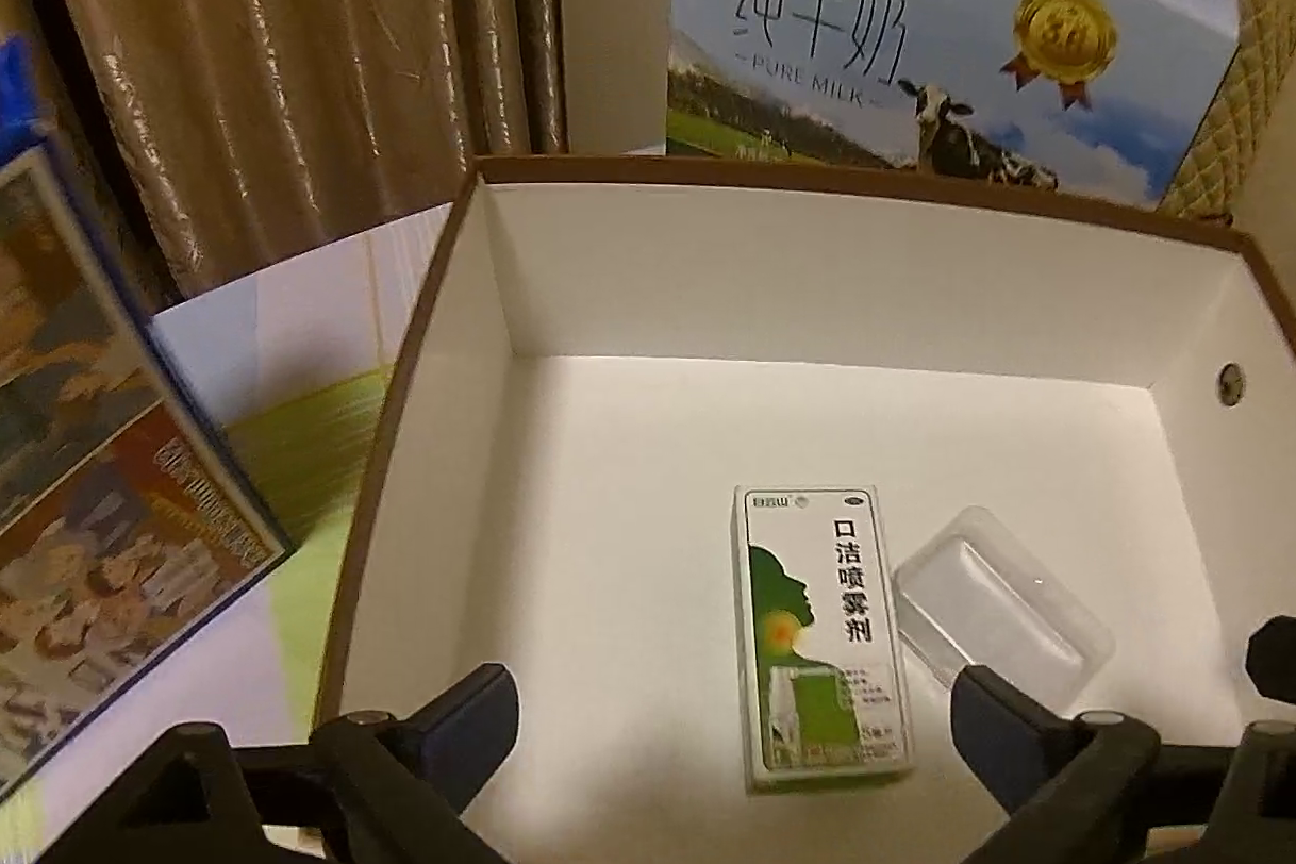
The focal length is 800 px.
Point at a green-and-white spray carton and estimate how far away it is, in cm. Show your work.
Location: (820, 633)
Edge pixels: (740, 640), (893, 633)
Span in the image = sqrt((893 - 740)^2 + (640 - 633)^2) = 153 px
Actual span ≈ 5.6 cm
Depth = focal length * actual span / span in the image = 800 * 5.6 / 153 = 29.3 cm
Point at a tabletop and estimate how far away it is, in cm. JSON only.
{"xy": [256, 342], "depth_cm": 36.8}
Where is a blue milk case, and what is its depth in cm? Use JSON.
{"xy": [947, 66], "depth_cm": 32.8}
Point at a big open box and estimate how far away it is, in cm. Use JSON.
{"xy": [413, 405], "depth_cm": 23.0}
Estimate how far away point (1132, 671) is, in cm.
31.1
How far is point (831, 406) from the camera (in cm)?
37.3
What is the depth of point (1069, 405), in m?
0.39
